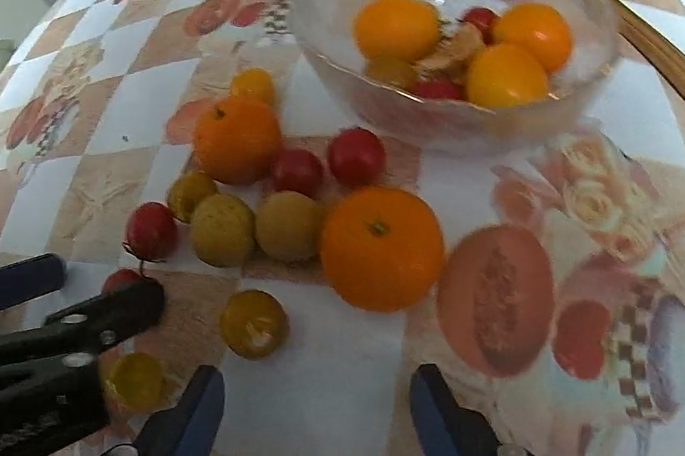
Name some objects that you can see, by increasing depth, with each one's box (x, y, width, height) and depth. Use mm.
- red cherry tomato: [553, 300, 58, 80]; 116 mm
- orange tangerine: [466, 44, 84, 65]; 120 mm
- red cherry tomato: [411, 77, 55, 23]; 135 mm
- yellow cherry tomato: [106, 353, 59, 59]; 136 mm
- red cherry tomato: [327, 128, 59, 60]; 141 mm
- red cherry tomato: [460, 7, 38, 37]; 145 mm
- red cherry tomato: [272, 148, 52, 51]; 145 mm
- red cherry tomato: [124, 202, 54, 59]; 154 mm
- yellow cherry tomato: [229, 68, 47, 38]; 166 mm
- red cherry tomato: [230, 1, 36, 27]; 219 mm

